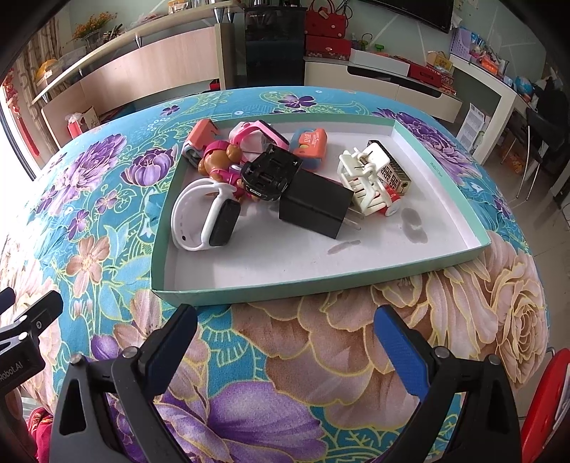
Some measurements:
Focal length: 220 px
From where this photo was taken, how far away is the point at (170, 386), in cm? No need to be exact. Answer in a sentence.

The camera sees the point at (170, 386) at a depth of 11 centimetres.

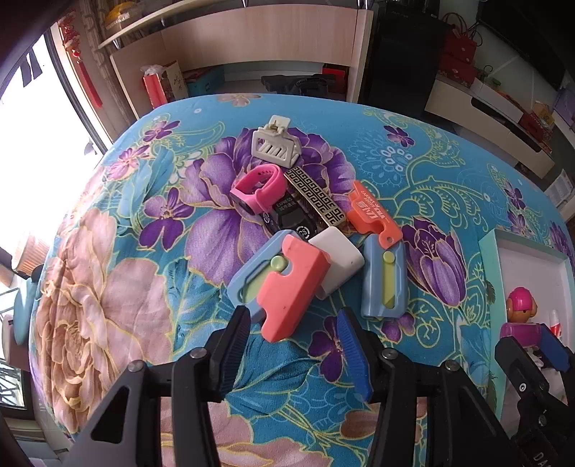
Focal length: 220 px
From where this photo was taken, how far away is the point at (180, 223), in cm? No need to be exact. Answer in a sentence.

The camera sees the point at (180, 223) at a depth of 20 centimetres.

